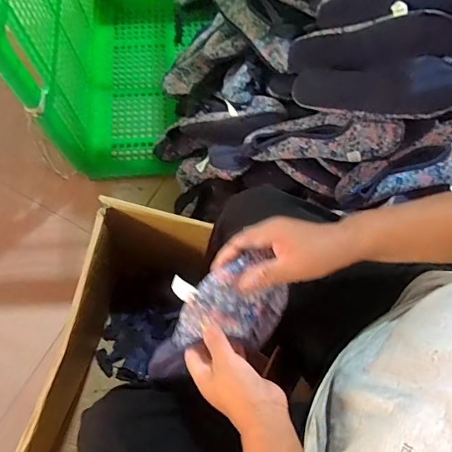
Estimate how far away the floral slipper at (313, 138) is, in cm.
73.8
